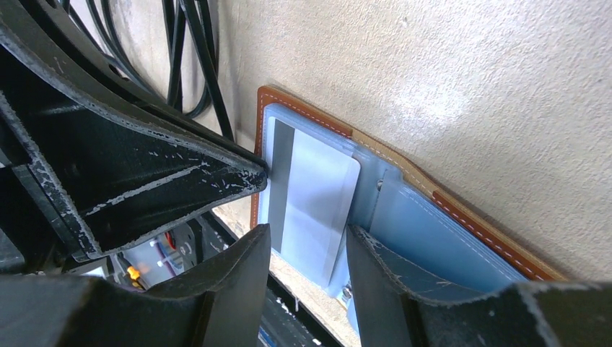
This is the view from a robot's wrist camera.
Prompt: State the distance between the gripper fingertips and the brown cover at 515,254. (Unit: meters) Format: JSON
Response: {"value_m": 0.083}

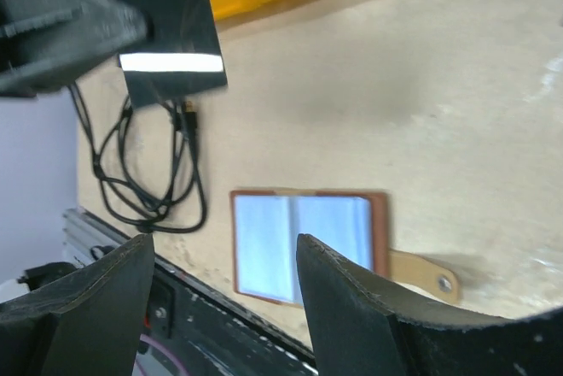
Prompt: State the distance between the gripper fingertips and the grey credit card marked VIP at 171,67. (Unit: meters) Format: JSON
Response: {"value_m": 0.097}

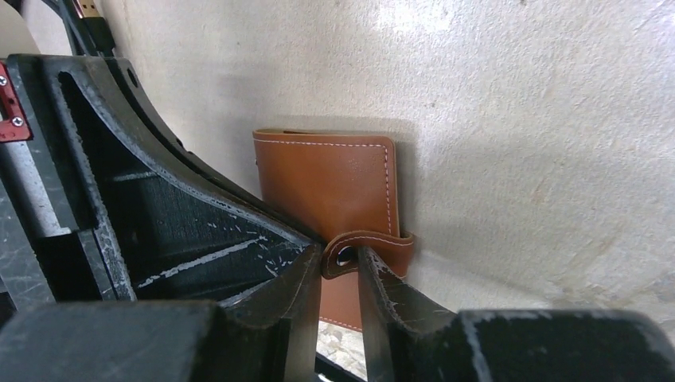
Prompt: State the distance between the gripper fingertips and the brown card holder at 326,173. (Unit: meters) Format: JSON
Response: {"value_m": 0.037}

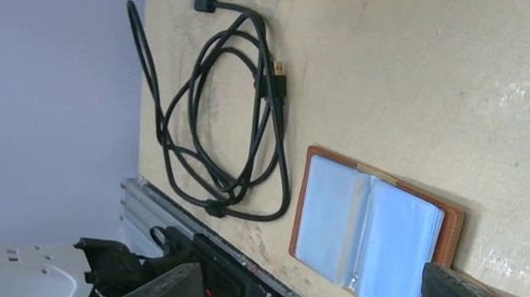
Prompt: State the distance between the gripper fingertips and the brown card holder at 452,225. (Unit: meters) Format: JSON
Response: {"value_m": 0.151}

